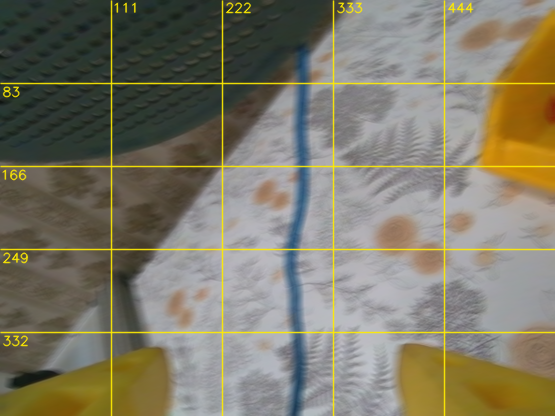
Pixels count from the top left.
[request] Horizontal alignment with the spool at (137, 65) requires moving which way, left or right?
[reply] left
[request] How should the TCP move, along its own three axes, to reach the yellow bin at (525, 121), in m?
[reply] right by 0.185 metres, up by 0.026 metres, forward by 0.208 metres
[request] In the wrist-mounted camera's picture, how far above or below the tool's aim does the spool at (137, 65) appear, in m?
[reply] up by 0.069 metres
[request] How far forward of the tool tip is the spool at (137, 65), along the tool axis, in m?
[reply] 0.043 metres
